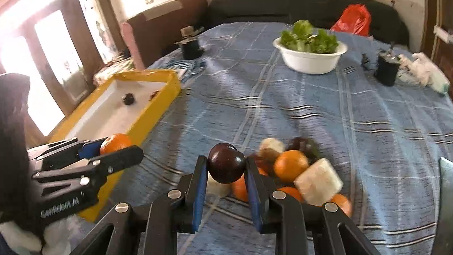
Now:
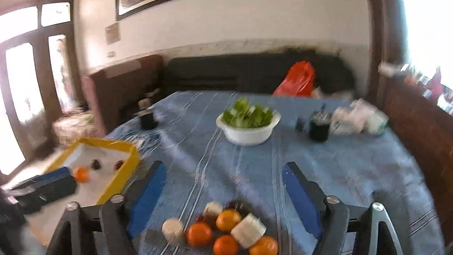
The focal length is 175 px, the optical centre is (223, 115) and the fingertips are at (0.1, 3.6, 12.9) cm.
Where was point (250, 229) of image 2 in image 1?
[322, 180]
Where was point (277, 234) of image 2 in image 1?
[350, 191]
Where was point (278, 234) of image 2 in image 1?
[350, 191]
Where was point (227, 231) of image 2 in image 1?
[289, 180]
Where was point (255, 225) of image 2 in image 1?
[330, 176]
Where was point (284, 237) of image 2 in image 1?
[357, 197]
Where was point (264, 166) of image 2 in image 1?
[331, 99]
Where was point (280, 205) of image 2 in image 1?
[353, 150]
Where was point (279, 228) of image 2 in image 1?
[353, 181]
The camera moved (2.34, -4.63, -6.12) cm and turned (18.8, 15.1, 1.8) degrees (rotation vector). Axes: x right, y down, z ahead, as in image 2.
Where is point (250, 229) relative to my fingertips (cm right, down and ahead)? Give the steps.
Same point in image 1: (322, 180)
Lens distortion: too large to triangulate
Depth by eye: about 17.6 cm
Right of the camera: about 3.2 cm
Down from the camera: about 13.5 cm
From the fingertips = (right, down, depth) - fingertips = (3.2, 13.5, 17.6) - (0.1, 3.6, 12.9) = (3.1, 9.9, 4.7) cm
Between the fingers? no
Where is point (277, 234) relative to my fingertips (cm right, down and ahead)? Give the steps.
Same point in image 1: (350, 191)
Lens distortion: too large to triangulate
Depth by eye: about 18.9 cm
Right of the camera: about 7.3 cm
Down from the camera: about 16.1 cm
From the fingertips = (right, down, depth) - fingertips = (7.3, 16.1, 18.9) - (0.1, 3.6, 12.9) = (7.2, 12.5, 6.0) cm
Between the fingers? no
